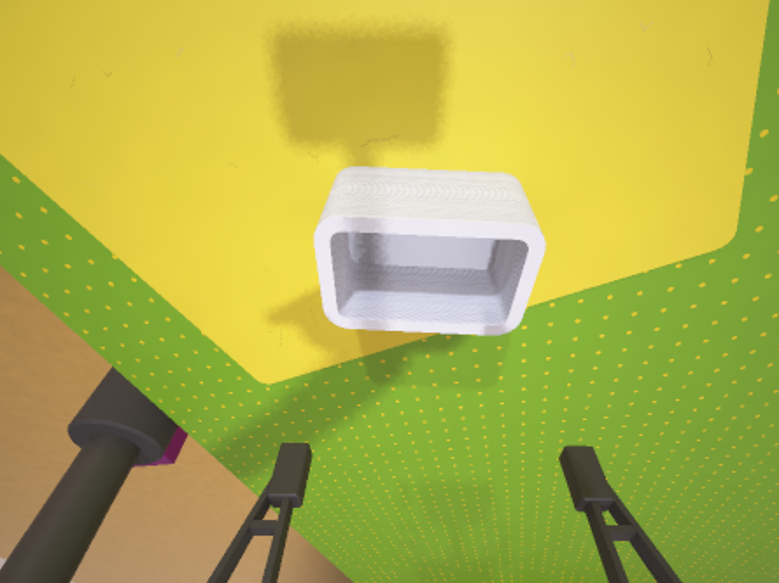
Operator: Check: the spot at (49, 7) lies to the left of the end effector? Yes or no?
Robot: yes
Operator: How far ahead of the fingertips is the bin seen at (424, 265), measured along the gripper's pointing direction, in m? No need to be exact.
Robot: 0.15 metres
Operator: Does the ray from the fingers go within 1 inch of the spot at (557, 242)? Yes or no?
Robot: no
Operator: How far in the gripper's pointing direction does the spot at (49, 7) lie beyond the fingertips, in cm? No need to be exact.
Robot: 15 centimetres
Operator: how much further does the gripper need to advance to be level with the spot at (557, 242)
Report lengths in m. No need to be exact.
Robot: 0.15 metres
